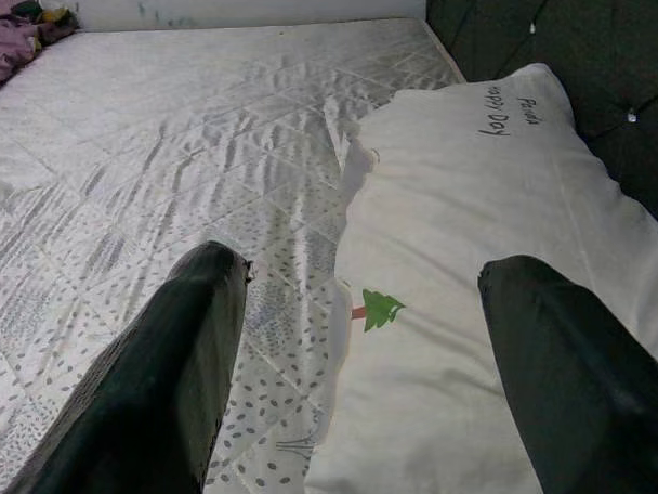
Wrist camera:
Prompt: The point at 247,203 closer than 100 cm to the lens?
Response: yes

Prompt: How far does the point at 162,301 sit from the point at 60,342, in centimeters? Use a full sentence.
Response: The segment joining the point at 60,342 and the point at 162,301 has a length of 54.5 cm.

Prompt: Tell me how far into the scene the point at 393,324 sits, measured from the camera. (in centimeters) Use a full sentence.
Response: The camera sees the point at 393,324 at a depth of 37.1 cm.

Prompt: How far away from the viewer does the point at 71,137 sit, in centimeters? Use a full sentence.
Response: The point at 71,137 lies at roughly 89.2 cm from the camera.

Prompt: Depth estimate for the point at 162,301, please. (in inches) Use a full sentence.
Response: The point at 162,301 appears at a camera distance of 2.9 in.

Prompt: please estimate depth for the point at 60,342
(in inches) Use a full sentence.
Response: The estimated depth of the point at 60,342 from the camera is 20.6 in.

